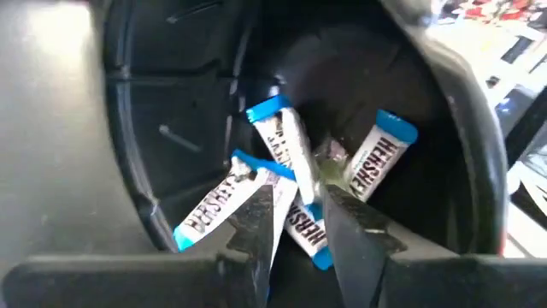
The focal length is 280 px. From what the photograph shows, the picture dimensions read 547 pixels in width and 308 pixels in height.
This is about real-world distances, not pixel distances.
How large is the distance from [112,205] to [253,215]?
0.487 ft

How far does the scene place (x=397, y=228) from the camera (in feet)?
0.230

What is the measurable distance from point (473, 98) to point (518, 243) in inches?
11.22

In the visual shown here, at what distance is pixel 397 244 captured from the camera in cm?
6.3

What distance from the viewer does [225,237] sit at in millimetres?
63

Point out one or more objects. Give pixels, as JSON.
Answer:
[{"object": "tipped black bucket", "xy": [171, 111]}]

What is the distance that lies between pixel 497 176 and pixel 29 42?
409mm

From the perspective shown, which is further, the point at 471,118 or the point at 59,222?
the point at 59,222

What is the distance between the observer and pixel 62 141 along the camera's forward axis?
0.212 metres

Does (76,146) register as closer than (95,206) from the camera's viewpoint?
No

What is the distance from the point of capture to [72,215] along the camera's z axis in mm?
171

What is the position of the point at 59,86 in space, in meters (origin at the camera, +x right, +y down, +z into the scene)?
(-0.199, -0.061, 0.257)

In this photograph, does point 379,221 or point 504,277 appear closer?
point 504,277

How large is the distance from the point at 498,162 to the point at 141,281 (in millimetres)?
78

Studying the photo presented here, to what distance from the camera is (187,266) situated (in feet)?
0.113

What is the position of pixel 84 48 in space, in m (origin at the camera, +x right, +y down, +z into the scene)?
(-0.216, -0.119, 0.316)

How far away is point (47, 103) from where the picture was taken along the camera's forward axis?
0.778 ft

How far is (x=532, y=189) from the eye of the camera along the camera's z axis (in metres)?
0.308
